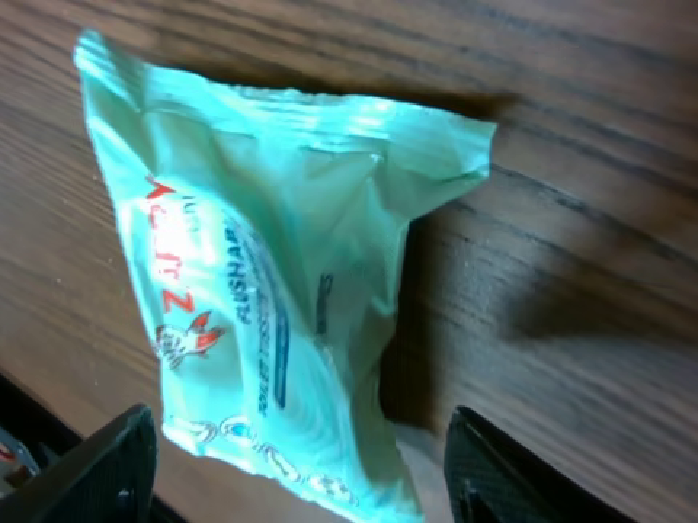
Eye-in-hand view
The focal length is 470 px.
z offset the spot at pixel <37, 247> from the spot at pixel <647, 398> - 10 centimeters
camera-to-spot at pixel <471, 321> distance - 11 centimeters
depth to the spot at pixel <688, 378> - 9 centimeters
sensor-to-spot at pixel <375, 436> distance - 11 centimeters
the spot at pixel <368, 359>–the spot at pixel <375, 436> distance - 2 centimeters
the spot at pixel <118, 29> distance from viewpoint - 11 centimeters
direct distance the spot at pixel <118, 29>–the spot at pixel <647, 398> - 14 centimeters
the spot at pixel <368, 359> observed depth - 10 centimeters
